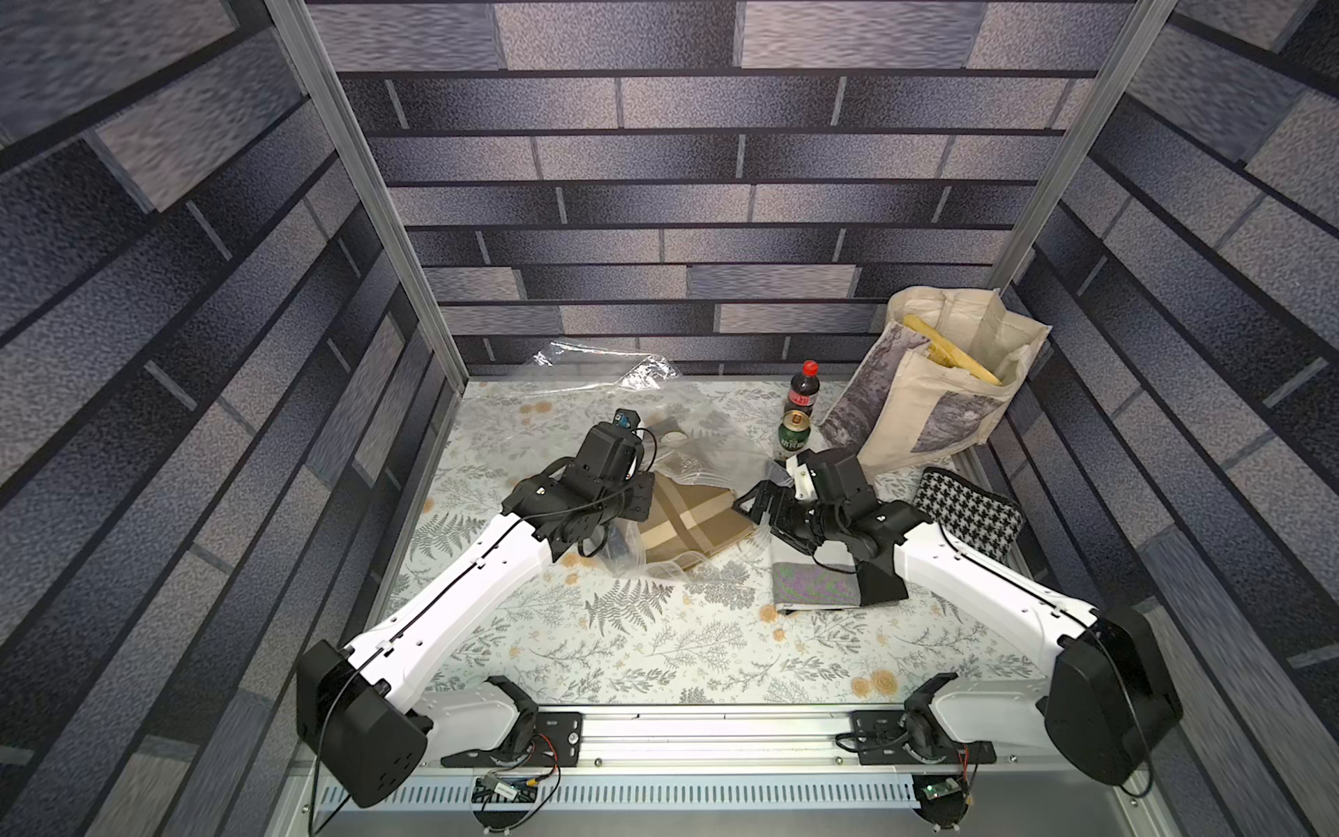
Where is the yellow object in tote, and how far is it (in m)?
(937, 349), 0.933 m
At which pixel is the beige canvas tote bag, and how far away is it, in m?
(949, 360), 0.921 m
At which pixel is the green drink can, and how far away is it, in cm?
(795, 428), 100.5 cm
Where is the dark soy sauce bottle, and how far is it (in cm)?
(803, 393), 108.1 cm
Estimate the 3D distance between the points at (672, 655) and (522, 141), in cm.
89.8
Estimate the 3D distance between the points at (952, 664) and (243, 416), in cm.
109.3
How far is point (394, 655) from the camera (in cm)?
41.4
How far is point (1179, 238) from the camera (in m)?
0.679
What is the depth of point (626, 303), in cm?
111.3
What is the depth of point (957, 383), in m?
0.862
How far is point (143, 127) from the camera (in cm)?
51.6
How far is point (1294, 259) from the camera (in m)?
0.549
